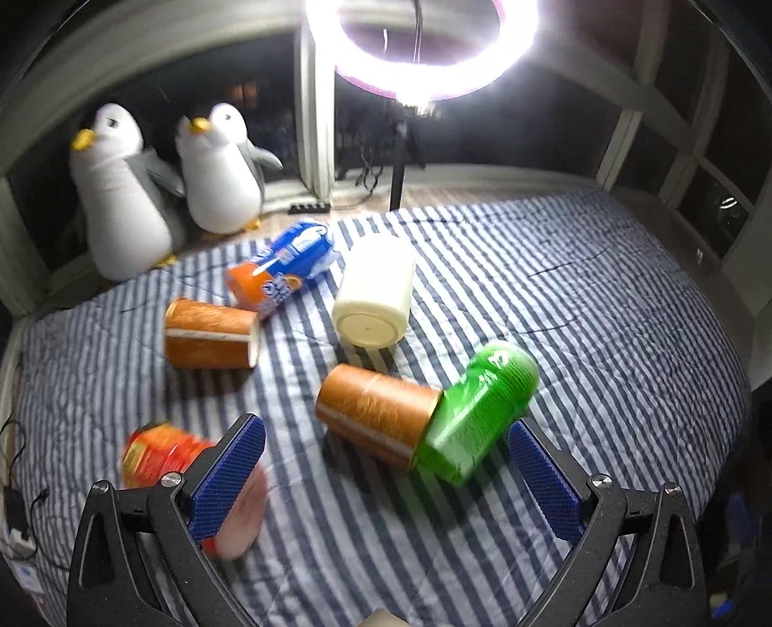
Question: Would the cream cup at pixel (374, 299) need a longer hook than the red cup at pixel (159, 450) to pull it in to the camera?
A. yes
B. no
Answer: A

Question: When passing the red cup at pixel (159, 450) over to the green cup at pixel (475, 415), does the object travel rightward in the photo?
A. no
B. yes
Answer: B

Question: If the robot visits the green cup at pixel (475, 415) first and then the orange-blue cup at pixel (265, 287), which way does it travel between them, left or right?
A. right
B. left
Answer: B

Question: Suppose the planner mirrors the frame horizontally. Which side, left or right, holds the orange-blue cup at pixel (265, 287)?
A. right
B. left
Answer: A

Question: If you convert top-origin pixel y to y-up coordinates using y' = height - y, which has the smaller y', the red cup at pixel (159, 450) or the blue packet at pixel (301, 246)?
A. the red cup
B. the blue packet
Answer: A

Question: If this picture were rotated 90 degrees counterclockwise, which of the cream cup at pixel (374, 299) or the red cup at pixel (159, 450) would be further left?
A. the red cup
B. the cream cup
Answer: B

